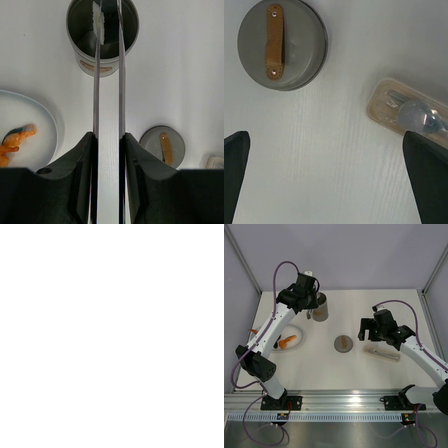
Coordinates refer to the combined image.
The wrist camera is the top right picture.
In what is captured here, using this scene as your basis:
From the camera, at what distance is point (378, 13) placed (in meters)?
0.291

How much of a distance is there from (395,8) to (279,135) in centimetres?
20.3

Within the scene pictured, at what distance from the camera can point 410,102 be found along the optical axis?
10.96 inches

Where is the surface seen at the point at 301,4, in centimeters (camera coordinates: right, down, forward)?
(-3.8, -11.8, 29.4)

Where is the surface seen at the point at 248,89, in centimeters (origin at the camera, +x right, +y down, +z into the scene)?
(-11.2, -2.9, 34.6)

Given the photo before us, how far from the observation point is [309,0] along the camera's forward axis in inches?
12.10

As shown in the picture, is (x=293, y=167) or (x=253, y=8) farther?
(x=293, y=167)

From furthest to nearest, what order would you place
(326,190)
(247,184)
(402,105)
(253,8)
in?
(247,184) > (326,190) > (253,8) > (402,105)

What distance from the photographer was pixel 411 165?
0.454 feet

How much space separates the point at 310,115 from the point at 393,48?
123 mm

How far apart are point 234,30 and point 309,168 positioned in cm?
19.7

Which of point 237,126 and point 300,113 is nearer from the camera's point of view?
point 300,113

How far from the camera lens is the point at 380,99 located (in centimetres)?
28.8

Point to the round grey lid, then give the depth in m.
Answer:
(282, 44), 0.294 m

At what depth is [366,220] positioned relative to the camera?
1.094 ft

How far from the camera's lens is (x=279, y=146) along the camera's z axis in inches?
13.70

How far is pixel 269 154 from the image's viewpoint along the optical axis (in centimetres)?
35.4

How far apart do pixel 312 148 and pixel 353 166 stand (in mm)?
54
